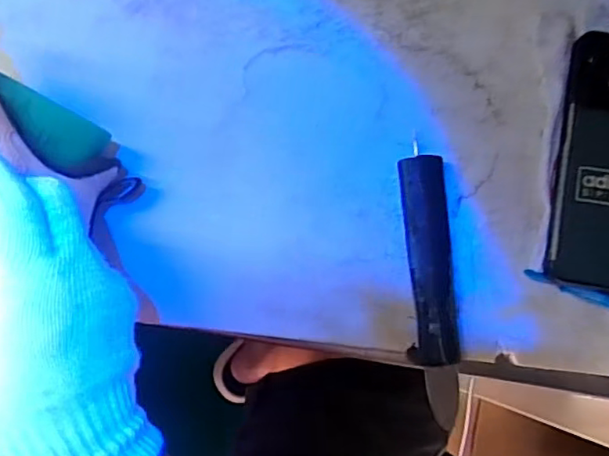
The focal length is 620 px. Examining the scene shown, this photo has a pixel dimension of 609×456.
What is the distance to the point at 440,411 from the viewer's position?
38.1 cm

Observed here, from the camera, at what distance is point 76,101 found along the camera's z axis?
0.380 metres

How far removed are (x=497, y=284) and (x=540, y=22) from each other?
17.7 centimetres

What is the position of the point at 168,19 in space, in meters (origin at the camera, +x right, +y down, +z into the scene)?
(-0.084, -0.129, 0.392)

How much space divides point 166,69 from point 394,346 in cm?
22.8

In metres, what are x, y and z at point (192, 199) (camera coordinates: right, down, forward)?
(-0.069, -0.018, 0.381)

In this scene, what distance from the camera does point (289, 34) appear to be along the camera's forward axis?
0.399m

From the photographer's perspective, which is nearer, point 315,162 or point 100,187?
point 100,187

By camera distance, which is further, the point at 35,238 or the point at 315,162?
the point at 315,162

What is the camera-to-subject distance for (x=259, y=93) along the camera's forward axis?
39.5cm

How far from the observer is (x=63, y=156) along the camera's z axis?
0.333 m

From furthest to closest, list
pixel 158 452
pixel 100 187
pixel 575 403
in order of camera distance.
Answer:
pixel 575 403, pixel 100 187, pixel 158 452

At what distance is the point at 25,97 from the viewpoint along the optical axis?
32.4cm

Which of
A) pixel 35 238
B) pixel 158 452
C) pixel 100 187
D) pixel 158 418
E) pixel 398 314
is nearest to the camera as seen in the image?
pixel 35 238

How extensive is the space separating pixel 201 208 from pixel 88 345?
140 millimetres

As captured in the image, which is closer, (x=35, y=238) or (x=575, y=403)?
(x=35, y=238)

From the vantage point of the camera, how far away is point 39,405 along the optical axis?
0.245 m

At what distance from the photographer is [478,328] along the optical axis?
39.6cm

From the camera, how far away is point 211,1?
1.294 ft

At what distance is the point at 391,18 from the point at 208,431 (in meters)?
0.798

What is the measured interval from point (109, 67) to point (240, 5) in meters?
0.090

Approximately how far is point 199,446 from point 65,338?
82.8cm

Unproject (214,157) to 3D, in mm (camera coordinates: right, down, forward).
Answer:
(-56, -43, 387)
